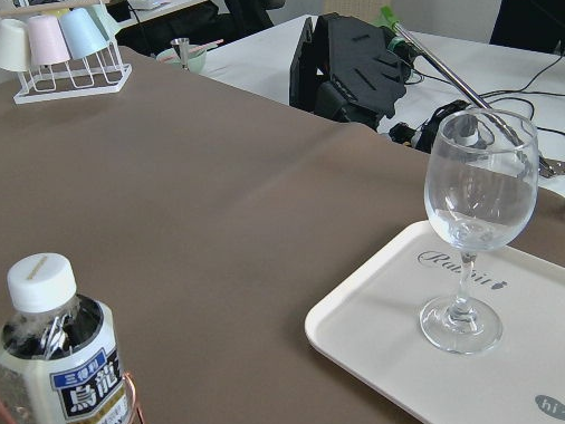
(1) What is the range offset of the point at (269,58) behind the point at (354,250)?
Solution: I'd say 84.3 cm.
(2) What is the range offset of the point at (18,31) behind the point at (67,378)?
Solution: I'd say 70.4 cm.
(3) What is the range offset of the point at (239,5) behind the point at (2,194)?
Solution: I'd say 186.3 cm.
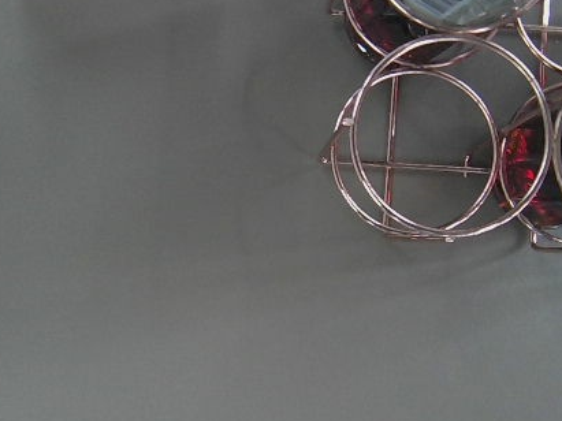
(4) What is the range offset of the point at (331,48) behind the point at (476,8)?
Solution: I'd say 12.1 cm.
